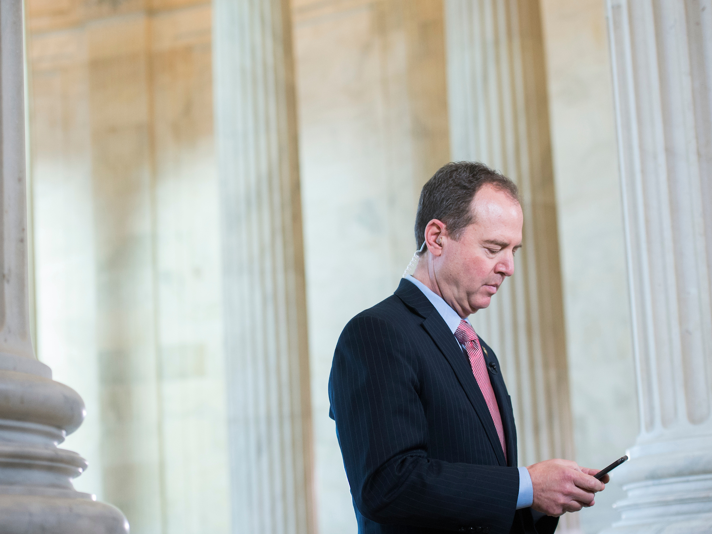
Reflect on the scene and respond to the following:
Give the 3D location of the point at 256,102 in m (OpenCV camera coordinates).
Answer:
(-1.61, -2.66, 17.24)

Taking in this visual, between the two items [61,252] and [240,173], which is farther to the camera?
[61,252]

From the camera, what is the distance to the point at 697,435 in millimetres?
7500

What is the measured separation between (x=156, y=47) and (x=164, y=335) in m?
6.63

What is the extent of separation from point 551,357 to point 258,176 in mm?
5712

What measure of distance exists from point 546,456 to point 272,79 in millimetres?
7574

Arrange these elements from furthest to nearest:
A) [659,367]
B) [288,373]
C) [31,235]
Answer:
[31,235]
[288,373]
[659,367]

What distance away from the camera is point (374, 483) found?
4.06m

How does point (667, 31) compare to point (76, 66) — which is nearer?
point (667, 31)

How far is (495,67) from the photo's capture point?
15083 mm

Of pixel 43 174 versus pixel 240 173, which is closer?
pixel 240 173

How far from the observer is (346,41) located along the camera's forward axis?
872 inches

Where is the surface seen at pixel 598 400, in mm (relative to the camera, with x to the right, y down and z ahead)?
(4056, 2229, 17981)

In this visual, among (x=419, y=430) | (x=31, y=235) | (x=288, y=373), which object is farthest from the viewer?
(x=31, y=235)

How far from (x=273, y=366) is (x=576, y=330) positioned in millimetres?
5491

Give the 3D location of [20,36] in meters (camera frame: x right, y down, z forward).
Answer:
(-1.47, -1.01, 4.62)

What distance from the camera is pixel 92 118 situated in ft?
78.5

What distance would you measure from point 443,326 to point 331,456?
16.3 meters

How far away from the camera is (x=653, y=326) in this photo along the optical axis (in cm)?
779

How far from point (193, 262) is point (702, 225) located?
16588mm

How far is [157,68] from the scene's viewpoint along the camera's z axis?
24085 millimetres

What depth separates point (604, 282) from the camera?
60.2 ft

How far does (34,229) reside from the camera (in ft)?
74.5
